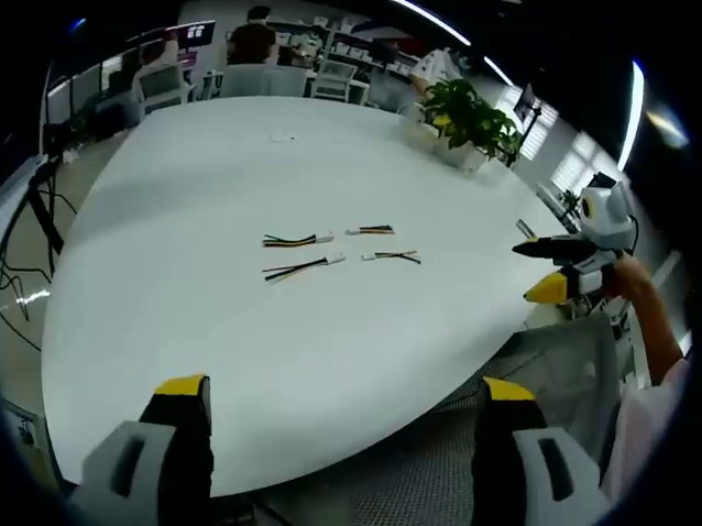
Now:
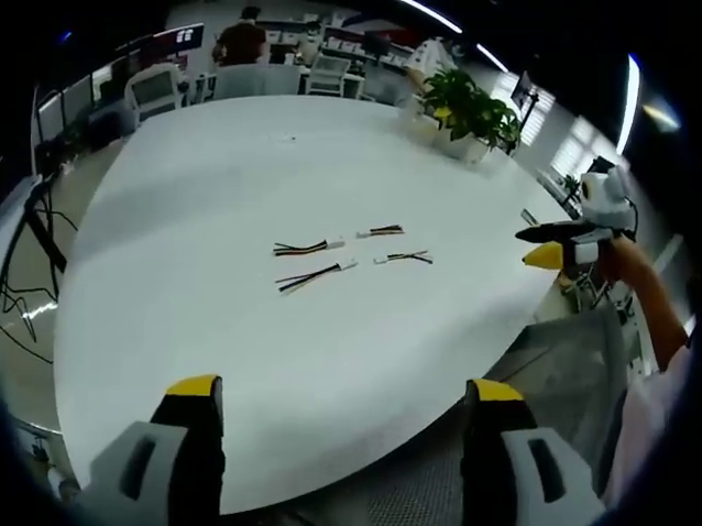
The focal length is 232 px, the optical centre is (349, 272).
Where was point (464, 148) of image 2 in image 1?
[463, 156]
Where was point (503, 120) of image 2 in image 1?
[502, 130]
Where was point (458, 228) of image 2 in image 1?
[450, 233]
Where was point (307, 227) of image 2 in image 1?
[298, 222]
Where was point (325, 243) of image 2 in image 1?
[314, 238]
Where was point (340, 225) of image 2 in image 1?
[330, 221]
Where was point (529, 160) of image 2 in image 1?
[530, 174]
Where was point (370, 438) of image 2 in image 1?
[347, 435]
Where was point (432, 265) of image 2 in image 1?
[421, 266]
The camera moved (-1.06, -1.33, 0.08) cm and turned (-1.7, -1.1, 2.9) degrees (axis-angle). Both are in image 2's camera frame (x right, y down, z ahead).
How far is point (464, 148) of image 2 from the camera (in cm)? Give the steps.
In image 1: (463, 156)
Lens distortion: too large to triangulate
Depth by eye: about 63.5 cm
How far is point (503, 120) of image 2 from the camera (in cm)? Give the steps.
In image 1: (502, 130)
Lens distortion: too large to triangulate
Depth by eye: about 50.8 cm
